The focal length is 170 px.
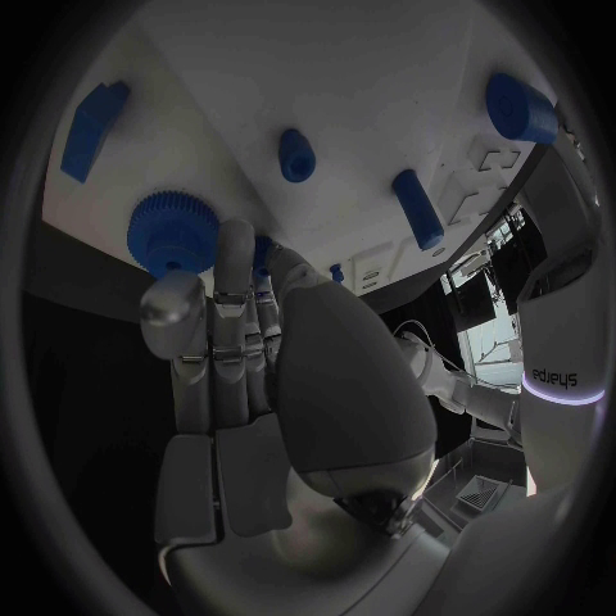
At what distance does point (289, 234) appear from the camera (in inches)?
4.13

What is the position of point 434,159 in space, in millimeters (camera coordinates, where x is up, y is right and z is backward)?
(70, 77, -69)

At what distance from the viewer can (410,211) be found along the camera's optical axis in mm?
77

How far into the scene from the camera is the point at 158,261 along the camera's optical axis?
0.250 feet

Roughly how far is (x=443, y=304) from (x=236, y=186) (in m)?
1.689

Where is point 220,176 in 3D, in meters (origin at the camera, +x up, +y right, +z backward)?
(0.053, -0.042, -0.071)

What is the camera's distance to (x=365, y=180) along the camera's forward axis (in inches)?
3.12

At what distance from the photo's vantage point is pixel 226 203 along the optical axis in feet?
0.284

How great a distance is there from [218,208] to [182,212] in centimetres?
2.3

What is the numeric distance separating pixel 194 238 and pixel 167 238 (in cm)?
1.5

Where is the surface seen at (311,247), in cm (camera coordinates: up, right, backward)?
(3.6, 0.6, -12.3)

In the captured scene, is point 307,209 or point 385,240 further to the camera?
point 385,240

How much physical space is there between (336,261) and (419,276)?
0.944ft

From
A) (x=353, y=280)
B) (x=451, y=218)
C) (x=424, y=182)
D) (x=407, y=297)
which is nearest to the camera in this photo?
(x=424, y=182)

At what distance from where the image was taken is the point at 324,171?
0.071m

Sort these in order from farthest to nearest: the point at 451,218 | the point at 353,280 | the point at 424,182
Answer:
1. the point at 353,280
2. the point at 451,218
3. the point at 424,182

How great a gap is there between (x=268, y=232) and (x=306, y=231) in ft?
0.104

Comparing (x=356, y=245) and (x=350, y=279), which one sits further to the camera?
(x=350, y=279)

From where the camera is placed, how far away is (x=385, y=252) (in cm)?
17.8

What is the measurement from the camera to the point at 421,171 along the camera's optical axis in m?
0.076

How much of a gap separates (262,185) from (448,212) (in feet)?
0.518

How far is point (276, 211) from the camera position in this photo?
0.280 ft

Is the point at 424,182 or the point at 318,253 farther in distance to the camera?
the point at 318,253
